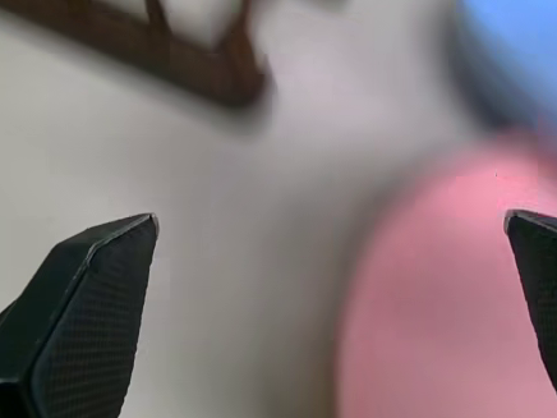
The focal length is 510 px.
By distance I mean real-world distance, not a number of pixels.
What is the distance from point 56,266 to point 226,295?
0.312 feet

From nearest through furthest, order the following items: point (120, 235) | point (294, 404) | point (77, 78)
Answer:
point (120, 235) < point (294, 404) < point (77, 78)

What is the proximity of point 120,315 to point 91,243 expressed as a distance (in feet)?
0.045

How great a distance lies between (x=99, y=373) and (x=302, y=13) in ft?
0.694

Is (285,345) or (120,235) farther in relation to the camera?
(285,345)

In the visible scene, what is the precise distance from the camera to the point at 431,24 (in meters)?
0.255

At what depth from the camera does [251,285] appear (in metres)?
0.165

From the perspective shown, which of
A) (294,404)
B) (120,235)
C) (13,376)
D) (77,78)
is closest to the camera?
(13,376)

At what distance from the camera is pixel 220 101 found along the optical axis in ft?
0.680

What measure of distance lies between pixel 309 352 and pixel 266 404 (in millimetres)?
20

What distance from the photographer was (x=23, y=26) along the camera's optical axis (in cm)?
21.0

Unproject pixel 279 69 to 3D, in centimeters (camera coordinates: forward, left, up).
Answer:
(22.1, 0.0, 6.2)

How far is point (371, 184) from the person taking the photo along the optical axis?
0.629 ft

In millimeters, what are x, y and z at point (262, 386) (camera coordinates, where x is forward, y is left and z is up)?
(150, 5, -52)

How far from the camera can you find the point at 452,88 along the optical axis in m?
0.228

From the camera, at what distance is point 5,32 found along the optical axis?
0.682 ft

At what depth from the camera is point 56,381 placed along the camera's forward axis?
0.202 ft

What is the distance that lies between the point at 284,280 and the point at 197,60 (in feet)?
0.337

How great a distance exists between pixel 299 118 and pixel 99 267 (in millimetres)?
147

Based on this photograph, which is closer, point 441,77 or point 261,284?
point 261,284

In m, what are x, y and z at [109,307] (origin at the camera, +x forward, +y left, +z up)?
(0.077, 0.025, -0.015)

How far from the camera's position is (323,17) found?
24.5 cm

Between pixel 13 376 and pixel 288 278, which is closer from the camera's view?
pixel 13 376
